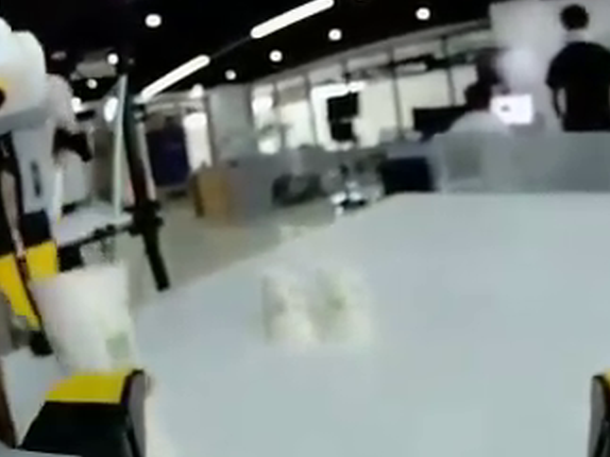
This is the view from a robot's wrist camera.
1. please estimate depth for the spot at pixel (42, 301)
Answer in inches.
It's about 8in away.
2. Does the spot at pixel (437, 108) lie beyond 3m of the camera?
yes
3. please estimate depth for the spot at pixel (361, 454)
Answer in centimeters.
About 27cm.
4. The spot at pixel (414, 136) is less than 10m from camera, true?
yes
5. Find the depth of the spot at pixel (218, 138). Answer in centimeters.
Close to 567cm.
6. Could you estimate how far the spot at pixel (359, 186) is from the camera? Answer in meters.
That's 5.56m.
